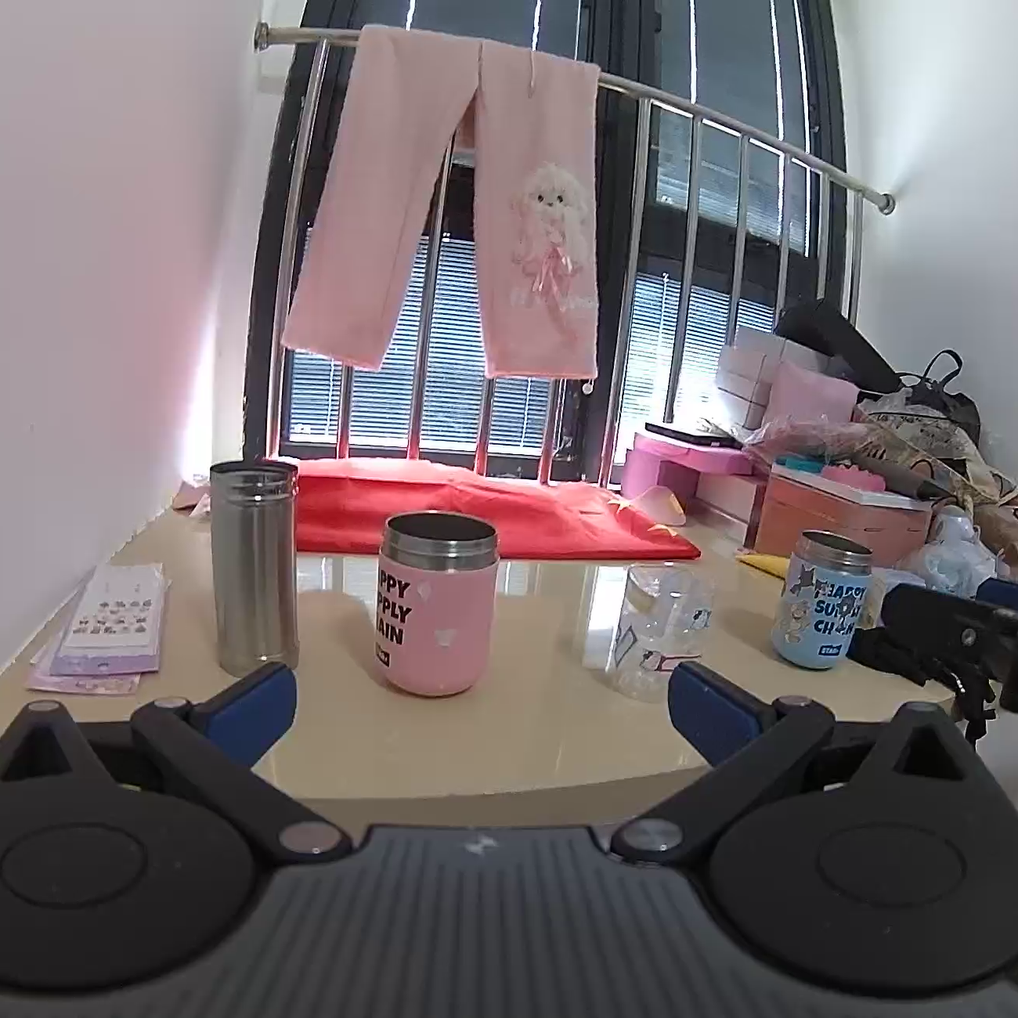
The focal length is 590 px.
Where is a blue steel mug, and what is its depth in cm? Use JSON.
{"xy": [828, 578], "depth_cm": 44.9}
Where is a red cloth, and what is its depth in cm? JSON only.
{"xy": [344, 503], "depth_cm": 79.3}
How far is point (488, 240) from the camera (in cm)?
94.6
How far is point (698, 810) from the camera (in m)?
0.06
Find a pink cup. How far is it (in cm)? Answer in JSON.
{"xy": [440, 560], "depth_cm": 36.6}
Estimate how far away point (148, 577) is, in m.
0.52
